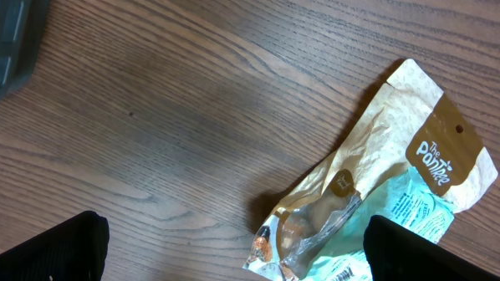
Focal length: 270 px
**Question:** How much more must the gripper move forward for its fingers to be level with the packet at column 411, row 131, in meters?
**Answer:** Roughly 0.126 meters.

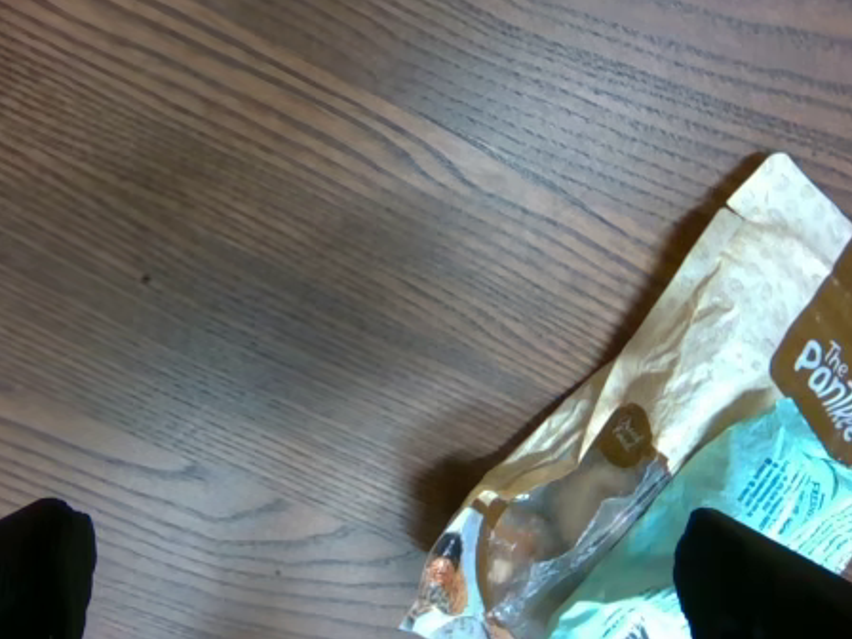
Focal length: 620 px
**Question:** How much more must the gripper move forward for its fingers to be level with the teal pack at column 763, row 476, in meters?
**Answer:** Roughly 0.085 meters.

